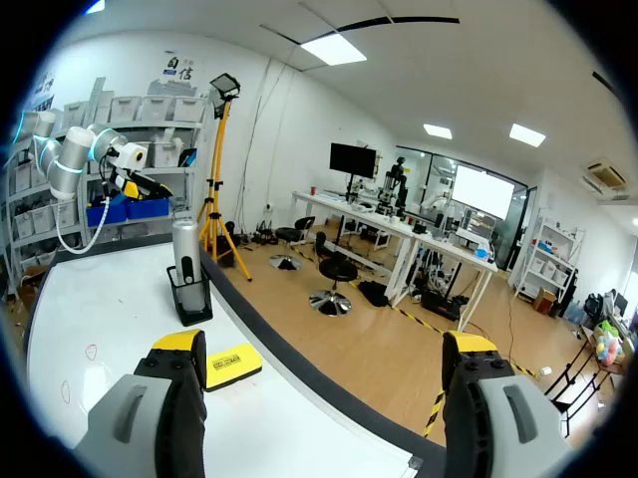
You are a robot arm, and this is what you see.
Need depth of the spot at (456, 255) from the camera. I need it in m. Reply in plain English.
Somewhere near 1.41 m.
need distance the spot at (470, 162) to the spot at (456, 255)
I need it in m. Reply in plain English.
About 4.48 m apart.
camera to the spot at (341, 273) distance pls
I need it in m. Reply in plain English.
It's roughly 1.61 m from the lens.
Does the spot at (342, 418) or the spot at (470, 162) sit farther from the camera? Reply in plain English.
Looks like the spot at (470, 162).
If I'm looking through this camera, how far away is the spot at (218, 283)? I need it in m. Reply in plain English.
0.49 m or so.
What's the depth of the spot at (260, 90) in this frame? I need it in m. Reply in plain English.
The depth is 2.17 m.
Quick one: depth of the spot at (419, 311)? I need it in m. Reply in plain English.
Approximately 1.90 m.
